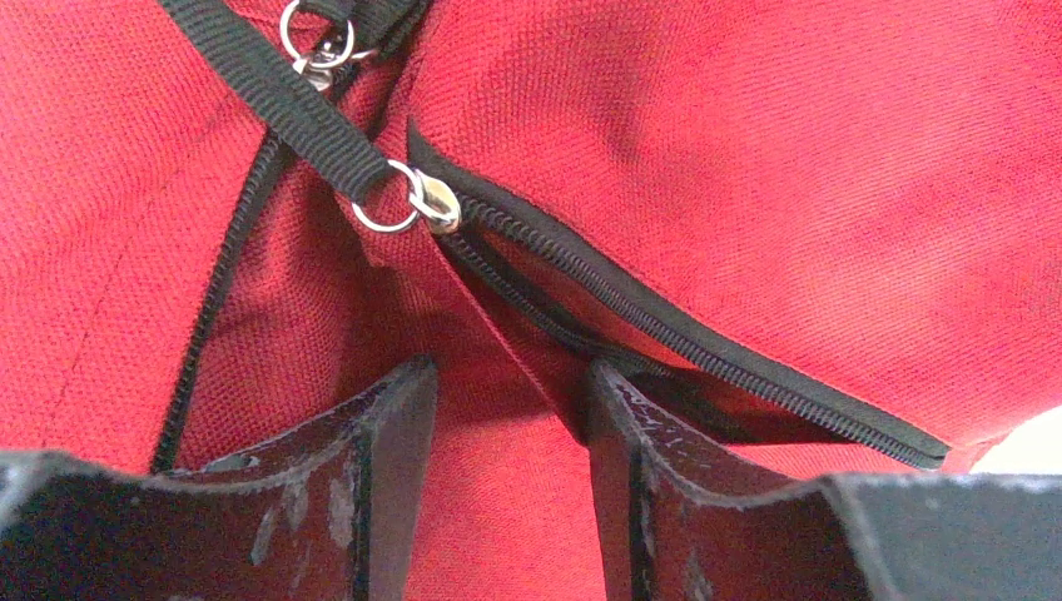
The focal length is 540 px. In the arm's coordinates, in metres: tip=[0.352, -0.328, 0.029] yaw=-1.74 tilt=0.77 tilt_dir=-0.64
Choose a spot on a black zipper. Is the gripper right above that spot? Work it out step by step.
Black zipper: pixel (703, 344)
Going straight down, the gripper lands at: (507, 367)
Gap right in the image ≈ 0.030 m
Gap up in the image ≈ 0.015 m
Image right, in the arm's axes = (cos(yaw), sin(yaw)) = (cos(-1.74), sin(-1.74)) = (-0.168, -0.986)
Image up, in the arm's axes = (-sin(yaw), cos(yaw)) = (0.986, -0.168)
Move = gap right · image right + gap up · image up = 0.030 · (-0.168, -0.986) + 0.015 · (0.986, -0.168) = (0.010, -0.032) m
Goal = tip + move = (0.352, -0.328) + (0.010, -0.032) = (0.362, -0.360) m
Distance to move = √(0.010² + (-0.032)²) = 0.034 m
Lined up (within 0.02 m)? 0.034 ≥ 0.02, so no
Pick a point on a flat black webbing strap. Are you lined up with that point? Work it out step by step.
Flat black webbing strap: pixel (288, 107)
Going straight down, the gripper lands at: (507, 367)
Gap right in the image ≈ -0.051 m
Gap up in the image ≈ 0.061 m
Image right, in the arm's axes = (cos(yaw), sin(yaw)) = (cos(-1.74), sin(-1.74)) = (-0.168, -0.986)
Image up, in the arm's axes = (-sin(yaw), cos(yaw)) = (0.986, -0.168)
Move = gap right · image right + gap up · image up = -0.051 · (-0.168, -0.986) + 0.061 · (0.986, -0.168) = (0.069, 0.040) m
Goal = tip + move = (0.352, -0.328) + (0.069, 0.040) = (0.421, -0.288) m
Distance to move = √(0.069² + 0.040²) = 0.080 m
Lined up (within 0.02 m)? 0.080 ≥ 0.02, so no
